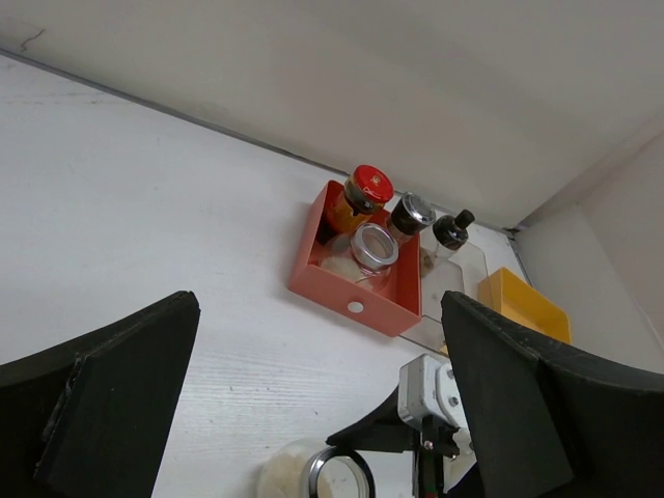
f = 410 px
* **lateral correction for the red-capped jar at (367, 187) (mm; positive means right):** 52
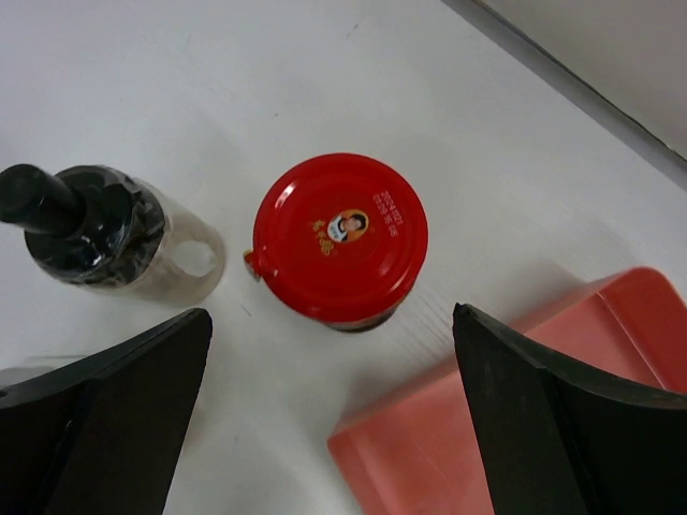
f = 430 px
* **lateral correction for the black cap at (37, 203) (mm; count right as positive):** -112
